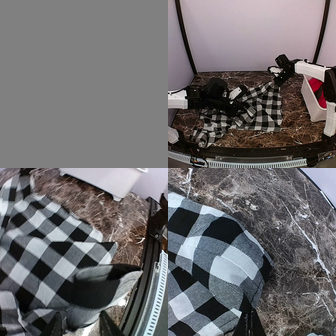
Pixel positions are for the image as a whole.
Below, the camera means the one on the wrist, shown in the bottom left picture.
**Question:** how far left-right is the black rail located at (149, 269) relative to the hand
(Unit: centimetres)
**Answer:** 21.8 cm right

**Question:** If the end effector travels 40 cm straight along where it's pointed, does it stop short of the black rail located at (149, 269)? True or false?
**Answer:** false

